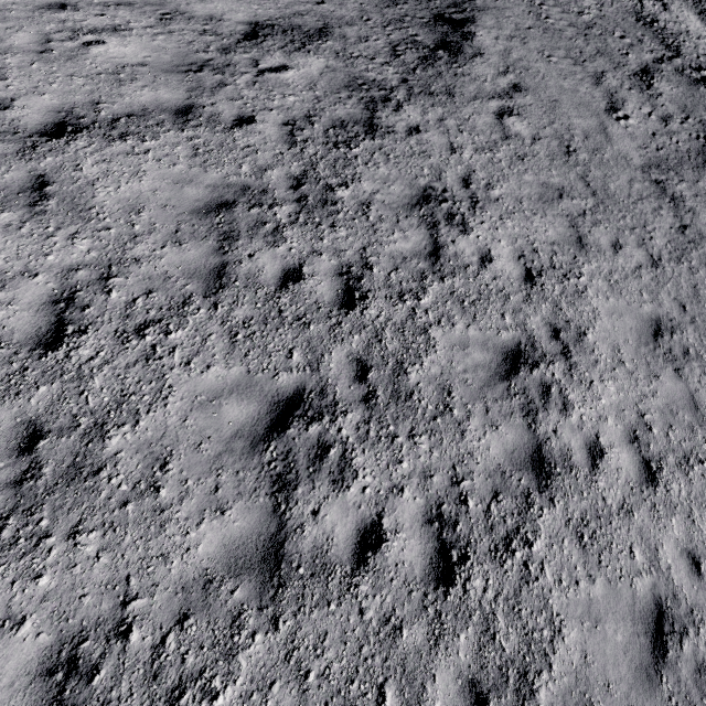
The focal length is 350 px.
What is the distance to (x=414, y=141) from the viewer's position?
8.68 metres

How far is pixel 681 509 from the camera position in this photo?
575 cm

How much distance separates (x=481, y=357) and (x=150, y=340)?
5.19 metres

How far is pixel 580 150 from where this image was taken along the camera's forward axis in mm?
10531

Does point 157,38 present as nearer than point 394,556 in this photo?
No

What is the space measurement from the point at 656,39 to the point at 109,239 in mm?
23360

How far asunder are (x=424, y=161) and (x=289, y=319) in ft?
18.5

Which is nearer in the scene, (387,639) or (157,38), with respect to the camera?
(387,639)

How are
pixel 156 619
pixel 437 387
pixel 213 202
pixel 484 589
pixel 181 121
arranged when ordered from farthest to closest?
pixel 181 121, pixel 213 202, pixel 437 387, pixel 484 589, pixel 156 619

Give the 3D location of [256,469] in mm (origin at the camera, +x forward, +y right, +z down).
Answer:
(4445, -1216, 1466)

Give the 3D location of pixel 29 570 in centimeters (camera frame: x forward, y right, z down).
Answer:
(351, -322, 216)

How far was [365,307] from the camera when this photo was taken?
602 cm

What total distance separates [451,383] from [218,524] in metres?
3.87

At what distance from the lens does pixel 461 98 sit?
10.2 metres

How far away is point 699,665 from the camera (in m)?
4.70

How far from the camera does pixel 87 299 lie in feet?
16.1

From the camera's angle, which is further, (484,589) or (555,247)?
(555,247)

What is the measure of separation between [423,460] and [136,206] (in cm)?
607

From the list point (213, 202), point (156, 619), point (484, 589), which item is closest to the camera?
point (156, 619)

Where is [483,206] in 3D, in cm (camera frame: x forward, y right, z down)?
(817, 303, -338)

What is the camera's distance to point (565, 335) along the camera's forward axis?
22.7 feet

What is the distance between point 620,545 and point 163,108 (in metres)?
11.0

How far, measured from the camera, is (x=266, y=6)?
32.5 ft
